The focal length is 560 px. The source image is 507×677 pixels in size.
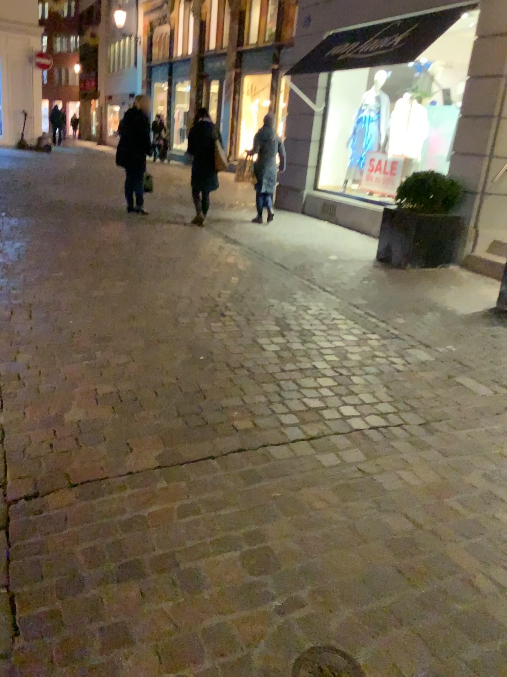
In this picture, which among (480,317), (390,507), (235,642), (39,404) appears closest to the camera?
(235,642)

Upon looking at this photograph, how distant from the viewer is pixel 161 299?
418 cm

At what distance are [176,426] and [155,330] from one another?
3.90 ft

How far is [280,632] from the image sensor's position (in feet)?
4.99

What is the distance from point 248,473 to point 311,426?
1.66ft

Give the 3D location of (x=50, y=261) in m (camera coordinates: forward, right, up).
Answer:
(4.90, -1.77, 0.60)

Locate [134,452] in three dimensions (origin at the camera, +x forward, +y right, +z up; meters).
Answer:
(2.27, -0.48, -0.49)

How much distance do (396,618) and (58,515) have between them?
1.12 meters

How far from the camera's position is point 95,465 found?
7.12 feet

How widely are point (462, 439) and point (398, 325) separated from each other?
1.76 metres

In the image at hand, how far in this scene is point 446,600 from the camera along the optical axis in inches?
66.0

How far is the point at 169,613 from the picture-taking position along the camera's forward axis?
1549 millimetres

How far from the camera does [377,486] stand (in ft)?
7.18

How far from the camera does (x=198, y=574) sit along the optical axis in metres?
1.69

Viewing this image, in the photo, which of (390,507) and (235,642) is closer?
(235,642)

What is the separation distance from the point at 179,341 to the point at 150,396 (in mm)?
752

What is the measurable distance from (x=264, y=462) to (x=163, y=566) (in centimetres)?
67

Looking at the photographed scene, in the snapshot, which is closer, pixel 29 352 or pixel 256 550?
pixel 256 550

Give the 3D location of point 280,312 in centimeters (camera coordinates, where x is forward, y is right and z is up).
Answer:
(422, 21, 14)

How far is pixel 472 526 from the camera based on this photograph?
6.62 feet

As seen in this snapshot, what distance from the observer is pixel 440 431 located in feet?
8.88

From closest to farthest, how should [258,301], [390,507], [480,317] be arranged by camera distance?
[390,507] < [258,301] < [480,317]
